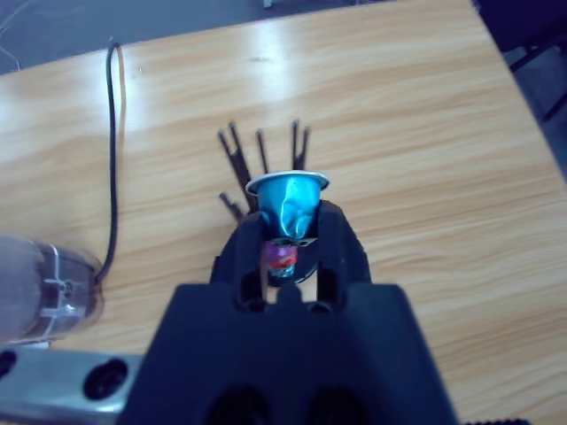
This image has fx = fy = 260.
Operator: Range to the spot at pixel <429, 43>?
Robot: approx. 40.3 cm
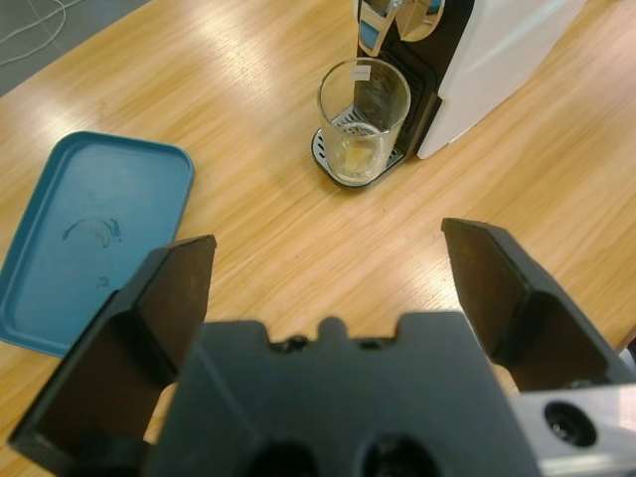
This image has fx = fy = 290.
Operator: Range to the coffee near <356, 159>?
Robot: approx. 26.5 cm
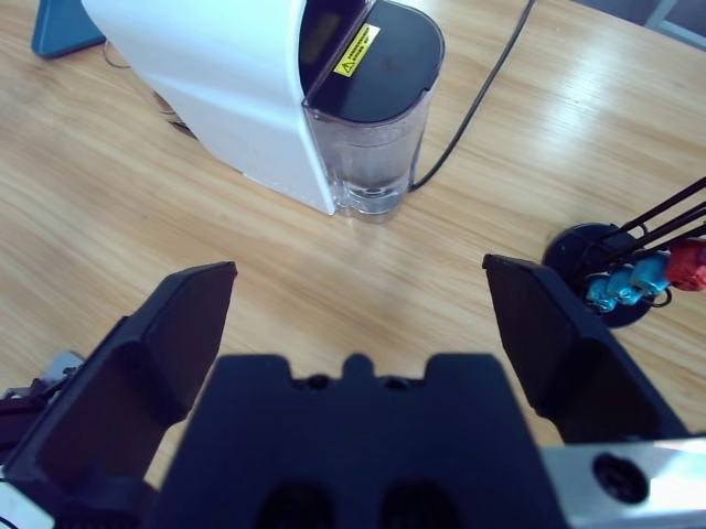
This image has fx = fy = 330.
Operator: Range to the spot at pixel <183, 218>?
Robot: approx. 38.9 cm
